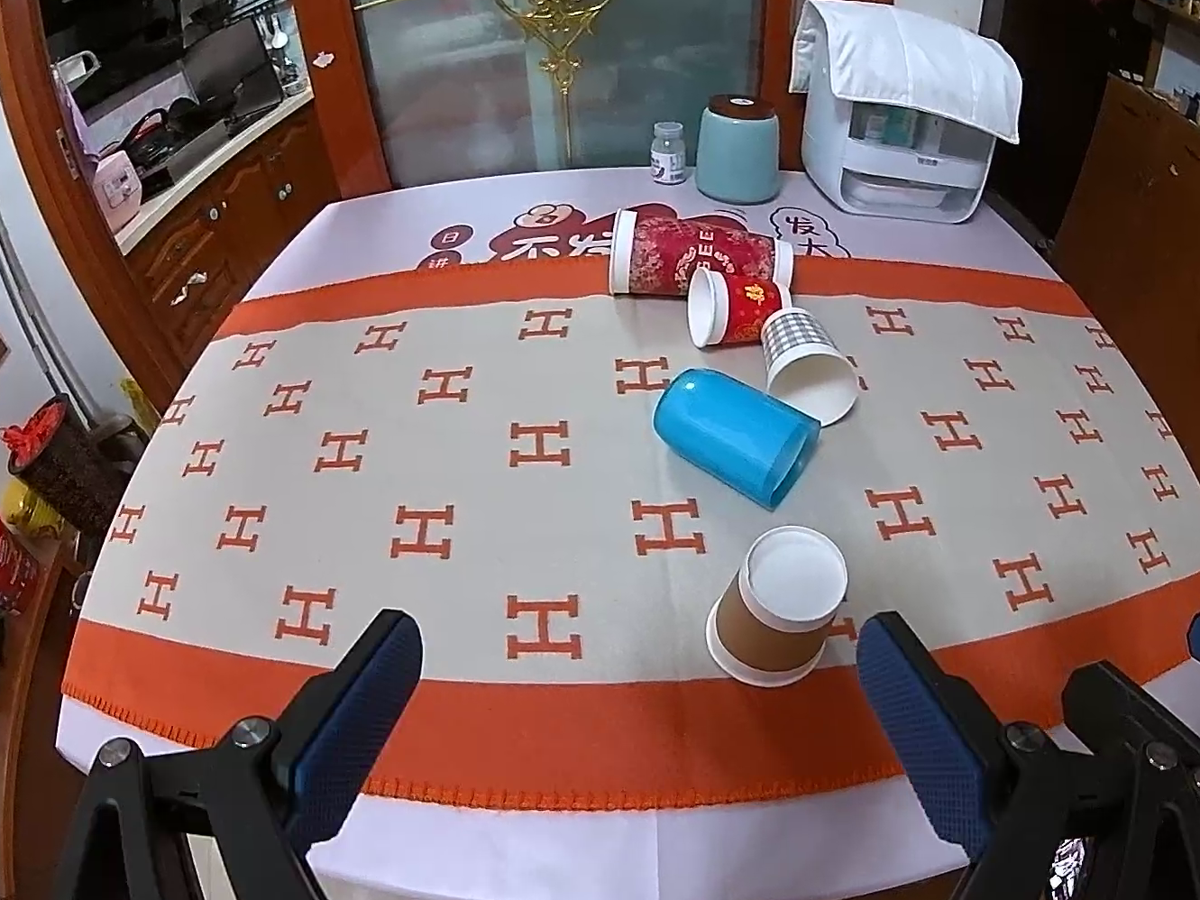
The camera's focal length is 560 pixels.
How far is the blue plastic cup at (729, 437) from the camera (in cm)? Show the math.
Physical size ≈ 6.8 cm
Opposite edges: (708, 473), (758, 389)
Size in pixels = √((758 - 708)² + (473 - 389)²) = 98 px
Depth = focal length · physical size / size in pixels = 560 · 6.8 / 98 = 38.9 cm
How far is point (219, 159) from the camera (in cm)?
118.9
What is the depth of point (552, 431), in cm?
44.3
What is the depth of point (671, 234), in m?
0.493
